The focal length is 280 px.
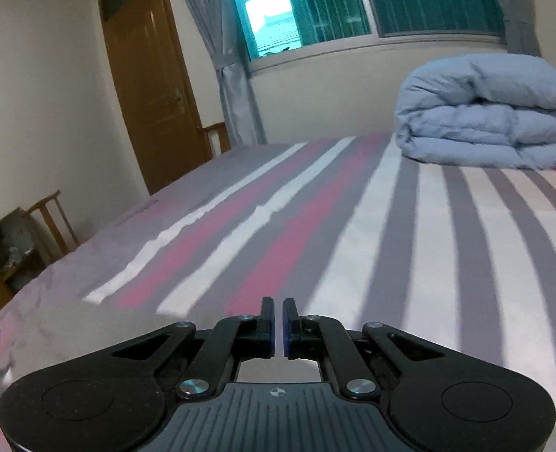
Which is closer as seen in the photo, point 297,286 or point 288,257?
point 297,286

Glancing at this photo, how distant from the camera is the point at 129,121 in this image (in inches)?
78.58

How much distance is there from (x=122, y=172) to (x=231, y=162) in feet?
5.658

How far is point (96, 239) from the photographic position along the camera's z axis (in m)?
0.535

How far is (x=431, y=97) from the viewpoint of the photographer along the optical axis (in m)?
0.538

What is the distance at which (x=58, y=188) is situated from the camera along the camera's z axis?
1.623 m

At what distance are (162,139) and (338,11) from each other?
1507 millimetres

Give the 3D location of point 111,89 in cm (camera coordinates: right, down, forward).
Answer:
(-141.4, -118.0, 191.1)

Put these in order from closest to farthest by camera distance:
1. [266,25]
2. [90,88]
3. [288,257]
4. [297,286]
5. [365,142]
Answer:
[297,286]
[288,257]
[365,142]
[266,25]
[90,88]

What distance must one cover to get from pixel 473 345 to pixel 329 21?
167.9 centimetres

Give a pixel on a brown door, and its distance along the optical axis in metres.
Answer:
(149,80), 1.748 metres

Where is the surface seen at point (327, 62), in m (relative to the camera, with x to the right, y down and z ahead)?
(0.269, -0.892, 1.343)

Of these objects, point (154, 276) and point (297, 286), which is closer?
point (297, 286)

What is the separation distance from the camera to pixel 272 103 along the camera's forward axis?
156.2 centimetres

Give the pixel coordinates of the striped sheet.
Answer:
(316, 221)

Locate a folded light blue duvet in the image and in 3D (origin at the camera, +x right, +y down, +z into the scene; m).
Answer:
[486,114], at (0.468, -0.258, 0.473)

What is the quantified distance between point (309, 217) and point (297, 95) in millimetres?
1337

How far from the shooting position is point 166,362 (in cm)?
6.4

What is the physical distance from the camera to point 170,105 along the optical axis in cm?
178.1

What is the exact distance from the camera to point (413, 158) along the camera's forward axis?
493 mm
